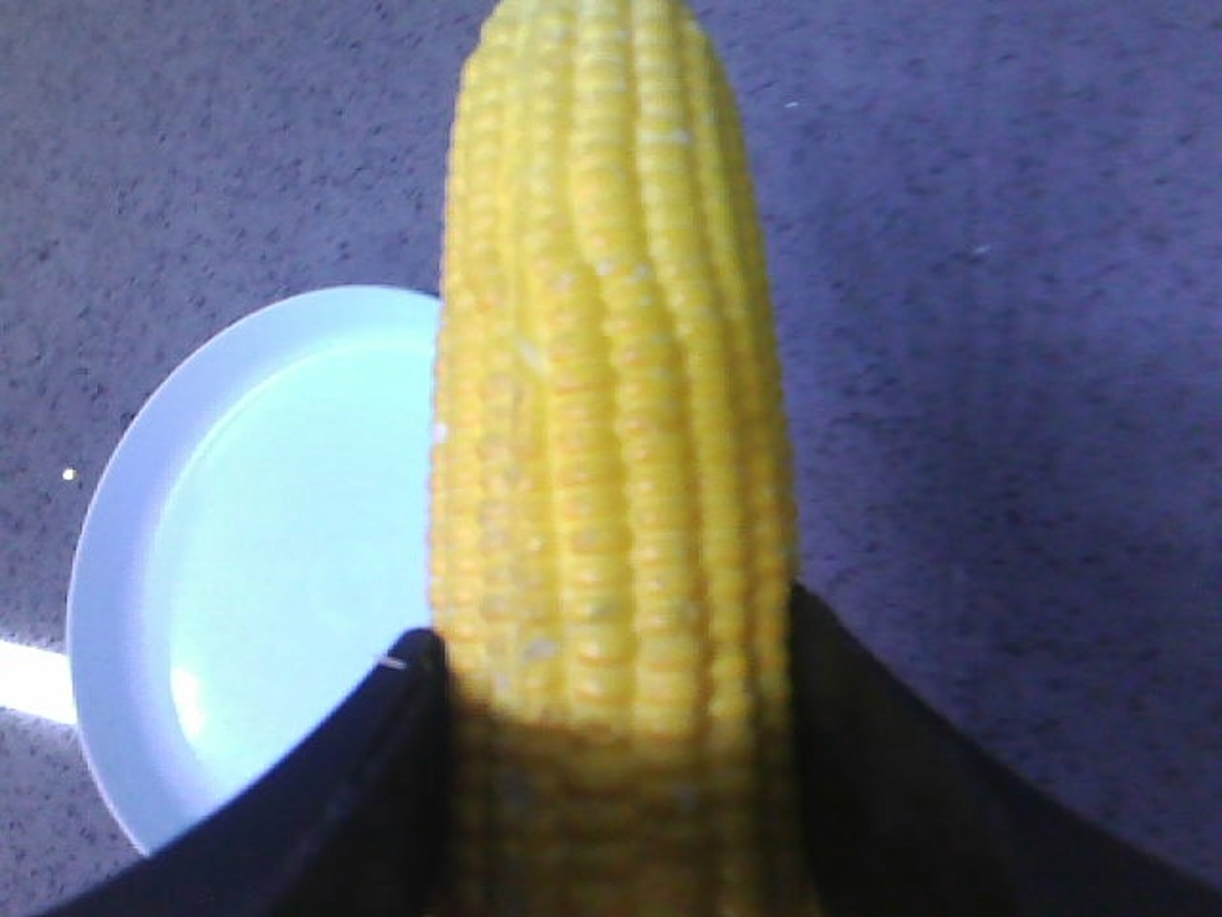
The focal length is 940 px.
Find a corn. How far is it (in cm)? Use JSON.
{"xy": [613, 533], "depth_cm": 9.8}
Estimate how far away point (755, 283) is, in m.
0.115
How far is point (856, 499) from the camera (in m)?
0.247
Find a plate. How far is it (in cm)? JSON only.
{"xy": [249, 568], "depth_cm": 30.8}
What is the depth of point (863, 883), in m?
0.088
